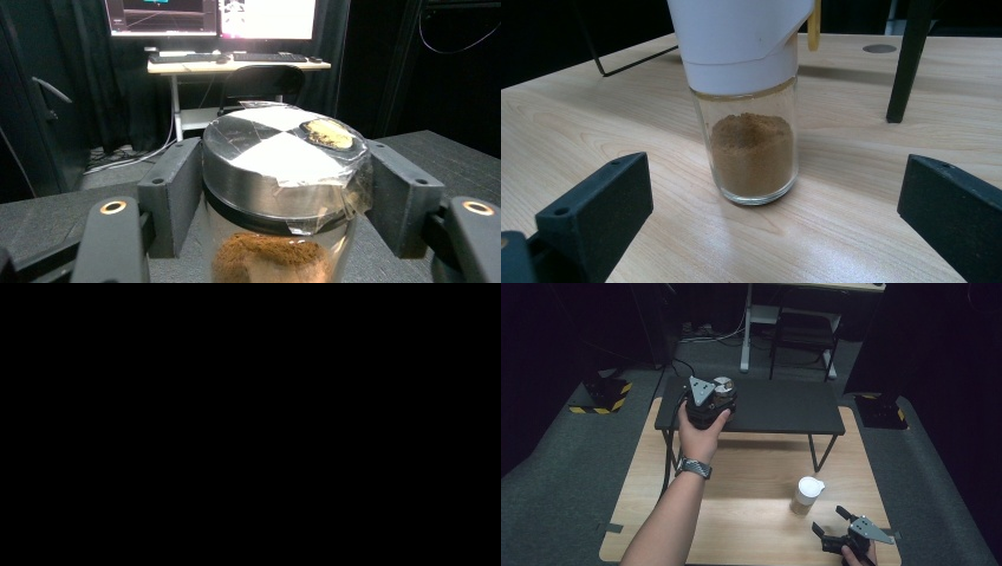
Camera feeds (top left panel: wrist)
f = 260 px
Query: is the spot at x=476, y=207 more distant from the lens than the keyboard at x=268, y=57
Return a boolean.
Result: False
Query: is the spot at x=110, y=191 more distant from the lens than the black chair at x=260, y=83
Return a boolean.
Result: False
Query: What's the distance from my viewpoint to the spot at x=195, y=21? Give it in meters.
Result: About 1.679 meters from the camera.
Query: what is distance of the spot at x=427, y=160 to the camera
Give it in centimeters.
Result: Its depth is about 29.2 centimeters.
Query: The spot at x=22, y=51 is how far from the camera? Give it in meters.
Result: Somewhere near 1.124 meters.
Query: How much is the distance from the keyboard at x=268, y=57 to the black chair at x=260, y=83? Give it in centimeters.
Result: Around 41.0 centimeters.
